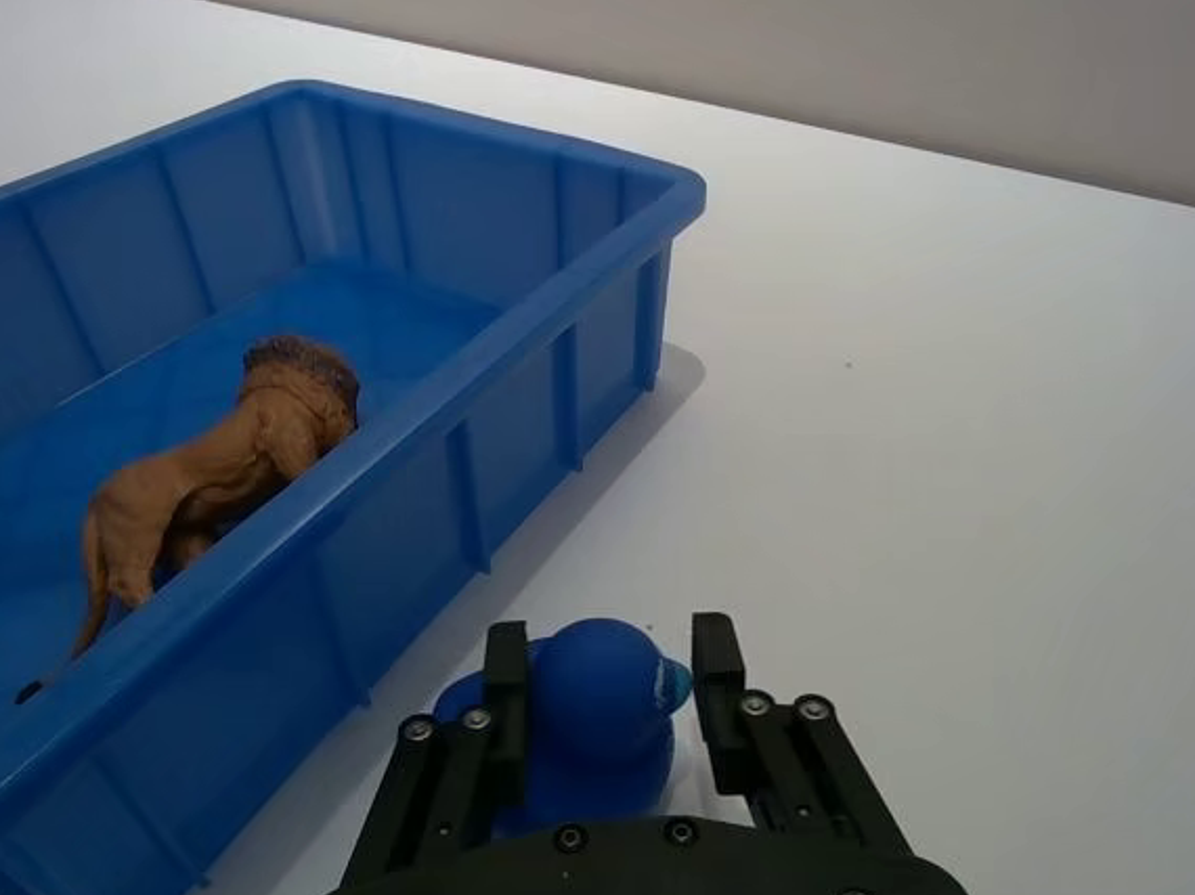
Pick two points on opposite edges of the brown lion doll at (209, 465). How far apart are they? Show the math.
Physical span ≈ 8.6 cm
Edges: (84, 568), (342, 357)
Span in the image = sqrt((342 - 84)^2 + (568 - 357)^2) = 333 px
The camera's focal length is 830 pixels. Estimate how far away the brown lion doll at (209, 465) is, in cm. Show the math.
Distance from the camera = focal length * physical span / span in the image = 830 * 8.6 / 333 = 21.4 cm
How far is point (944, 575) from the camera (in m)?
0.235
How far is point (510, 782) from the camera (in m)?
0.142
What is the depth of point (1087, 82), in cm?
39.9
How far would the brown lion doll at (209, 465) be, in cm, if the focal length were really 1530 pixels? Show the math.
Distance from the camera = focal length * physical span / span in the image = 1530 * 8.6 / 333 = 39.5 cm
